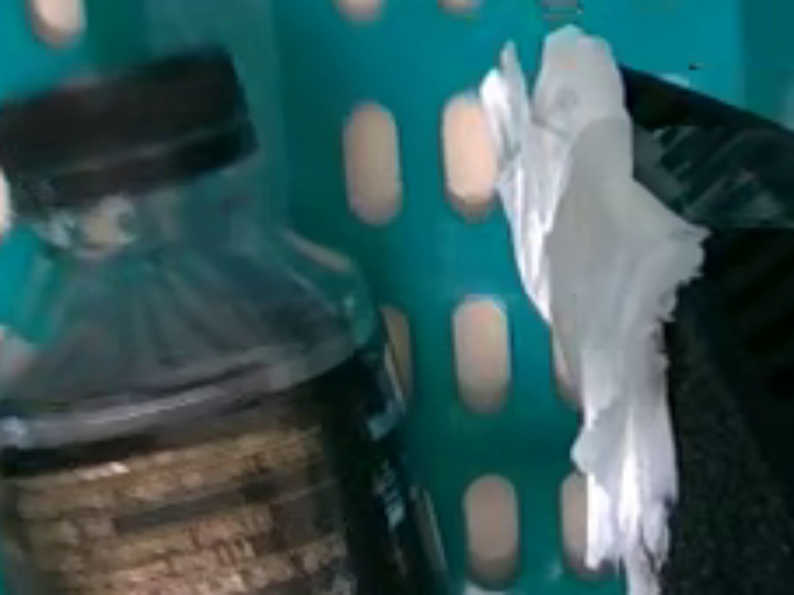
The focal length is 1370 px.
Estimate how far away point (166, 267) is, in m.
0.203
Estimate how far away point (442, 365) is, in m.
0.257
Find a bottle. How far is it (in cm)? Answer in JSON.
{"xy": [222, 561], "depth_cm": 19.0}
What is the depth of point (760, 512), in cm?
8.1
